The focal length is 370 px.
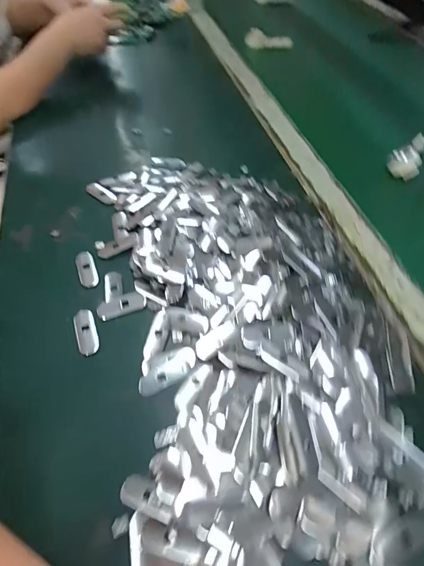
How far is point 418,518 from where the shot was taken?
0.27 m

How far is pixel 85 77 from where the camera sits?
68.0 centimetres

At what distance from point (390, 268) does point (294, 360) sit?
162mm

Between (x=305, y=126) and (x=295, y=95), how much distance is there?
12.2 centimetres

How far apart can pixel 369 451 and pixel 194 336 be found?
177 millimetres

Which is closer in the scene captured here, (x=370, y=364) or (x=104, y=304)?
(x=370, y=364)

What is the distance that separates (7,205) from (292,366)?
72.1cm

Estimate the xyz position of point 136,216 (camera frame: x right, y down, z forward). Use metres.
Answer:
(-0.096, -0.084, 0.476)

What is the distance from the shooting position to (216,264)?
39.7cm

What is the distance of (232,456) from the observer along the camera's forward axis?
0.957 feet

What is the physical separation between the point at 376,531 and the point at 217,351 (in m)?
0.18

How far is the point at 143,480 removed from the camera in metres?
0.29

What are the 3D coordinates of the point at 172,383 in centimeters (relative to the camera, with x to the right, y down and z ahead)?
(-3.6, 9.3, 34.2)

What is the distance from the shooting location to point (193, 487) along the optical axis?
283mm

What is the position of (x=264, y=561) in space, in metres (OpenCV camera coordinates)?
(0.037, 0.193, 0.258)

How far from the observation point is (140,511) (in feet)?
0.92

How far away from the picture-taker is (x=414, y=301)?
0.38 meters

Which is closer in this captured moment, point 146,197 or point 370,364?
point 370,364

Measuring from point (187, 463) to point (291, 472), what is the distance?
81 millimetres

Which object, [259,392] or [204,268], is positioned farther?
[204,268]

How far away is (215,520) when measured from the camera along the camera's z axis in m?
0.27

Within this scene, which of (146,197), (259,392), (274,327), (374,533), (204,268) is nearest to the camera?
(374,533)

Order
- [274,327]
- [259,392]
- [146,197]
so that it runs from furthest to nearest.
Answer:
[146,197] → [274,327] → [259,392]
